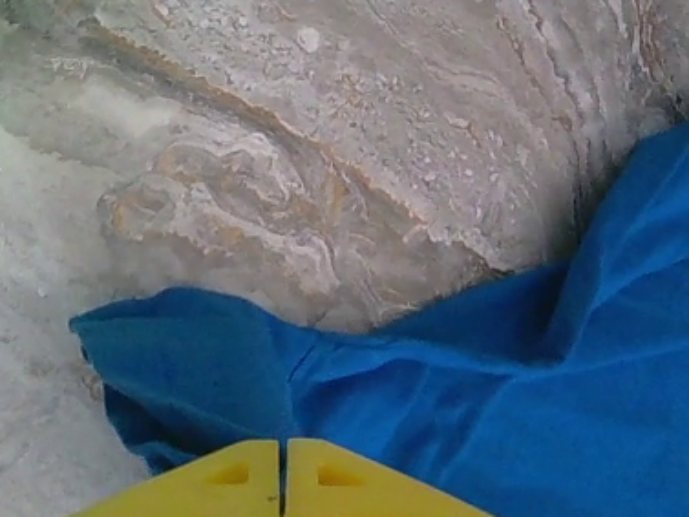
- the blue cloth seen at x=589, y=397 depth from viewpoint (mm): 380
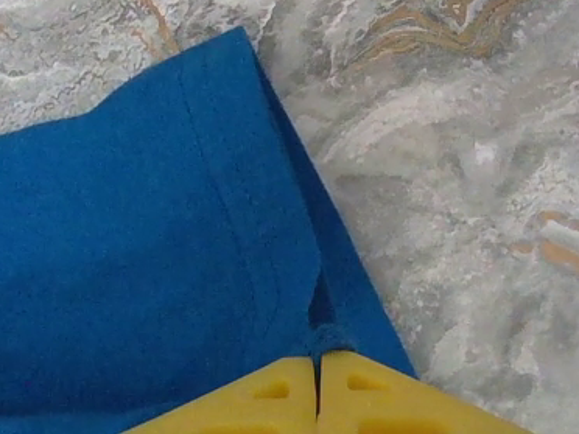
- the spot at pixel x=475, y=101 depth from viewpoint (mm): 164
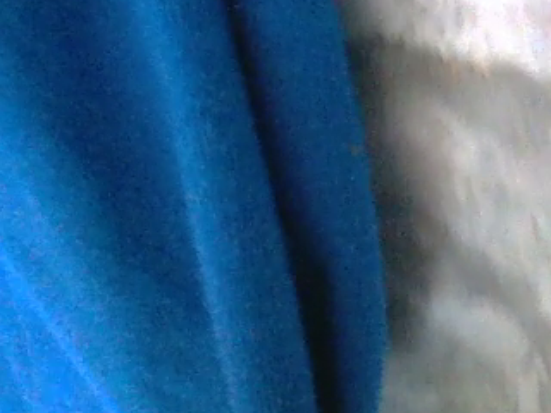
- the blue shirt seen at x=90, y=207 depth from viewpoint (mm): 98
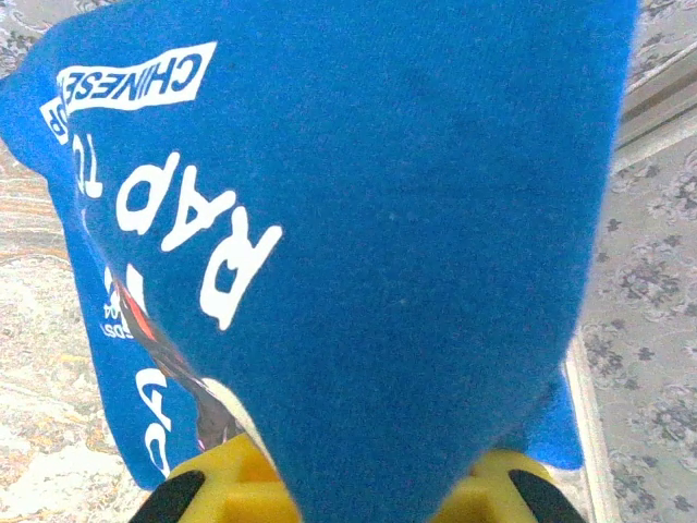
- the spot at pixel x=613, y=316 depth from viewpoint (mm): 386
